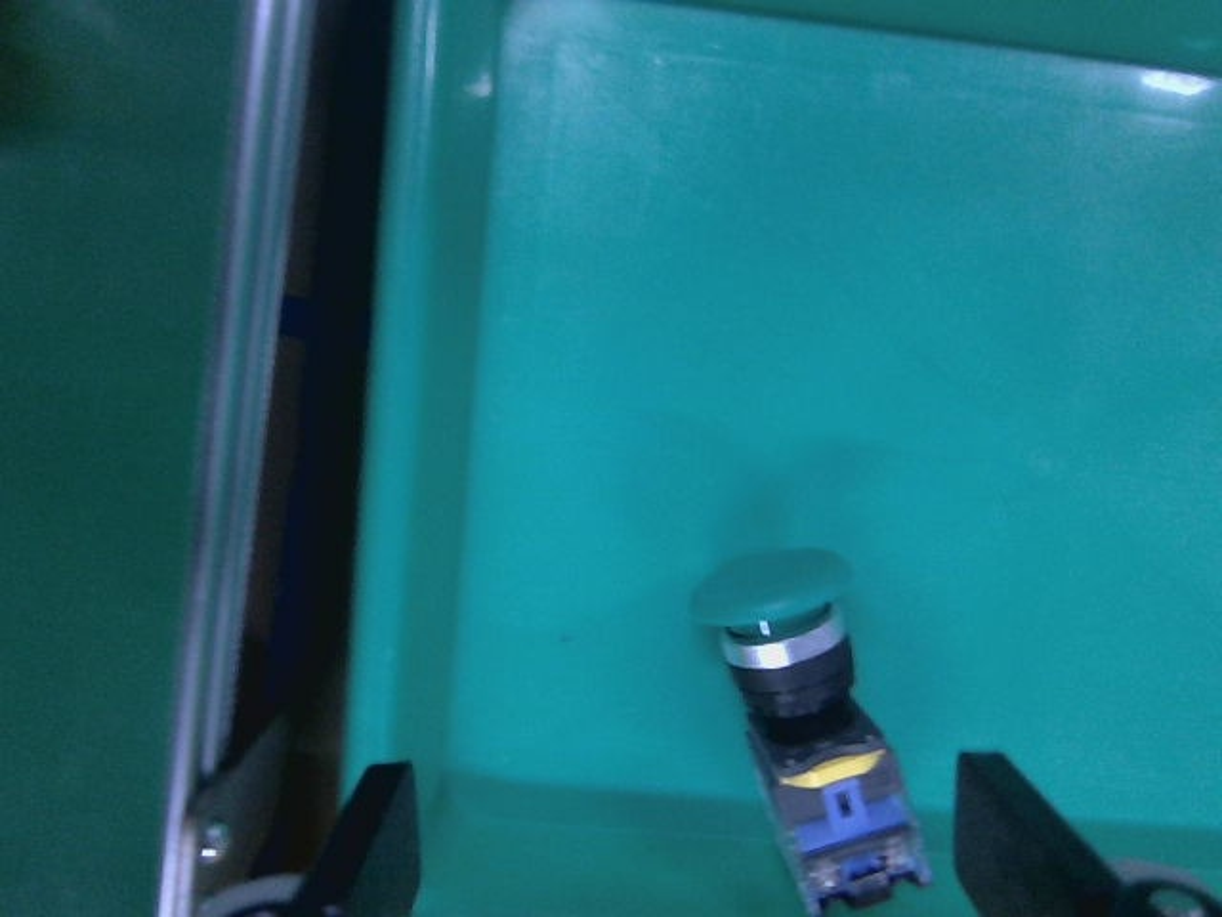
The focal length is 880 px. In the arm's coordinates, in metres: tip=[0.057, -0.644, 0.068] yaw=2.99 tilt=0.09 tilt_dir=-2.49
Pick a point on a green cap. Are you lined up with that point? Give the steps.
Green cap: at (774, 587)
Spot straight below the gripper: (646, 678)
Gap right in the image ≈ 0.027 m
Gap up in the image ≈ 0.028 m
Image right, in the arm's axes = (cos(yaw), sin(yaw)) = (cos(2.99), sin(2.99)) = (-0.989, 0.151)
Image up, in the arm's axes = (-sin(yaw), cos(yaw)) = (-0.151, -0.989)
Move = gap right * image right + gap up * image up = 0.027 * (-0.989, 0.151) + 0.028 * (-0.151, -0.989) = (-0.031, -0.024) m
Target = tip + move = (0.057, -0.644) + (-0.031, -0.024) = (0.026, -0.668) m
Length of the move = sqrt((-0.031)^2 + (-0.024)^2) = 0.039 m
Lined up (within 0.02 m)? 0.039 >= 0.02, so no
